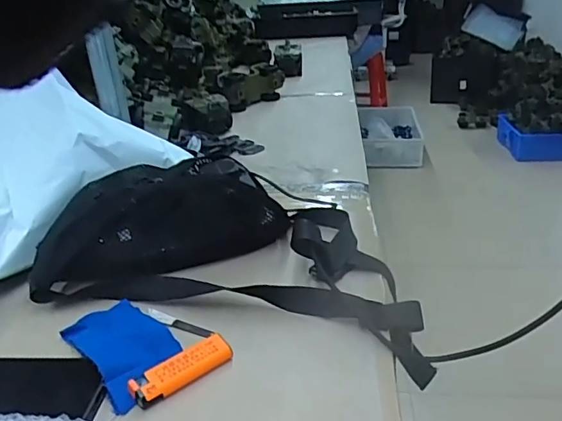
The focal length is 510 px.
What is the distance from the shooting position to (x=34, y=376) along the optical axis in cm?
40.5

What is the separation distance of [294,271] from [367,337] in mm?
132

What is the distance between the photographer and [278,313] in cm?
46.9

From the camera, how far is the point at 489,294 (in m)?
1.935

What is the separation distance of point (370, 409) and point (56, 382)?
237 millimetres

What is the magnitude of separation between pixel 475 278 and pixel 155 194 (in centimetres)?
164.5

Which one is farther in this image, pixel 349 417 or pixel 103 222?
pixel 103 222

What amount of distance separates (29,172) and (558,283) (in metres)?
1.887

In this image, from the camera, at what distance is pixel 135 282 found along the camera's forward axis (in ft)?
1.672

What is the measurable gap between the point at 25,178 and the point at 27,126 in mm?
64

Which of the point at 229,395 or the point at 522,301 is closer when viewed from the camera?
the point at 229,395

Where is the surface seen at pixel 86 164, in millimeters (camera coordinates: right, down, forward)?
(-227, -54, 601)

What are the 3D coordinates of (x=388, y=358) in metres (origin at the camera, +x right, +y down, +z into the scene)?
(0.087, 0.120, 0.417)

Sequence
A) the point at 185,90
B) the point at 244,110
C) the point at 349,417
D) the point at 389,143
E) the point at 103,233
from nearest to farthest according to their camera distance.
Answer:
the point at 349,417, the point at 103,233, the point at 185,90, the point at 244,110, the point at 389,143

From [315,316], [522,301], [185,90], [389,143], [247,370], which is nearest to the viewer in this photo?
[247,370]

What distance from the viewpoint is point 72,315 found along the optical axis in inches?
18.91

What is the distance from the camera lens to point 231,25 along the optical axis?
171.0 centimetres

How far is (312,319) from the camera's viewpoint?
0.455 m

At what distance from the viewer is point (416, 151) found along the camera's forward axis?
2.803 meters

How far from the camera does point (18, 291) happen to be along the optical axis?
0.503 m

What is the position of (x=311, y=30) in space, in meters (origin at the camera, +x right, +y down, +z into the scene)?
(0.149, -0.878, 2.507)

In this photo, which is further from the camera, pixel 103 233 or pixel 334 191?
pixel 334 191

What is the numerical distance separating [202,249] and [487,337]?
5.670 feet
